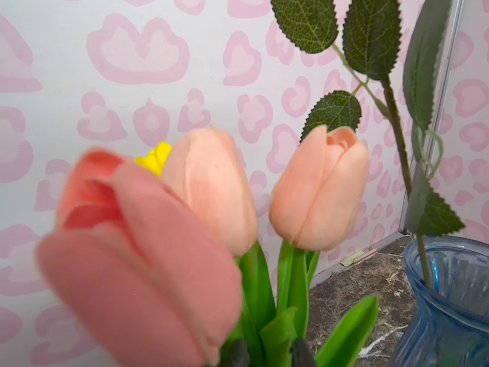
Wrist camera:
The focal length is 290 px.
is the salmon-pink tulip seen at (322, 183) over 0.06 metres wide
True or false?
False.
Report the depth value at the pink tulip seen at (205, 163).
0.085 metres.
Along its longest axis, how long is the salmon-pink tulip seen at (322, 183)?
0.042 metres.
